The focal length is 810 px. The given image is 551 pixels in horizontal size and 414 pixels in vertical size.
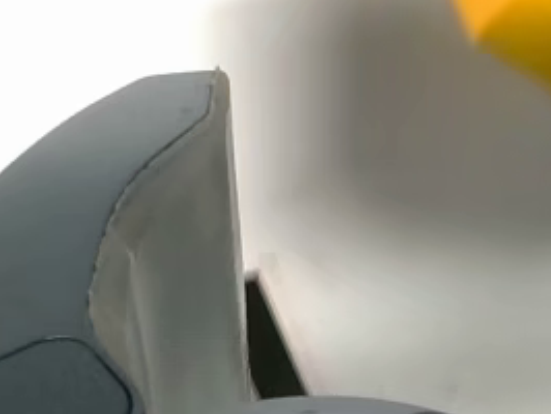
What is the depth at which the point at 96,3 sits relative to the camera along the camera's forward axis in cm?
20.5

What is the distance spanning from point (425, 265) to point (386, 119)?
0.054m

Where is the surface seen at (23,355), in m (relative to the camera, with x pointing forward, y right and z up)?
(0.072, -0.023, -0.013)

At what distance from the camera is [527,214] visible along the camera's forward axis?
0.796 ft

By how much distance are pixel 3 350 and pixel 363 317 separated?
20.2 cm

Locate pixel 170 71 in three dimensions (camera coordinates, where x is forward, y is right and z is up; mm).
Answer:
(216, -28, 37)

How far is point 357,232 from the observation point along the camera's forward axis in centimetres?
24.7

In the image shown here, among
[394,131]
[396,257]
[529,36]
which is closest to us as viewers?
[529,36]

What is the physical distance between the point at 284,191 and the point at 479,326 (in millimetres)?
82

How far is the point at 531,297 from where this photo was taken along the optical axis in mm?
262

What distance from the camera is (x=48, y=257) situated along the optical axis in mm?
82

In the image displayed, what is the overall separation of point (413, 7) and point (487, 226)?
7.5 centimetres

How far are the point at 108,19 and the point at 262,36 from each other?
1.59 inches

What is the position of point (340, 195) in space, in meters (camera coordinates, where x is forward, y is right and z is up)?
(0.240, 0.019, 0.004)

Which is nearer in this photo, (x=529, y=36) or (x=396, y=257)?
(x=529, y=36)

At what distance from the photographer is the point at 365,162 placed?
0.764 ft

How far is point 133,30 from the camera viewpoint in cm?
20.9

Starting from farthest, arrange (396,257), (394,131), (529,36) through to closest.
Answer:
(396,257) > (394,131) > (529,36)

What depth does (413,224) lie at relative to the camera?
9.67 inches

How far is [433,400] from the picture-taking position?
0.949 feet
